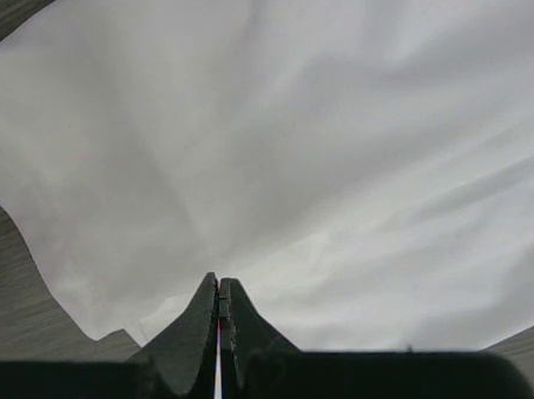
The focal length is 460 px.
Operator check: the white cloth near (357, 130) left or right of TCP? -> right
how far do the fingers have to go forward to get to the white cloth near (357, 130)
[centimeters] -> 5.4 centimeters
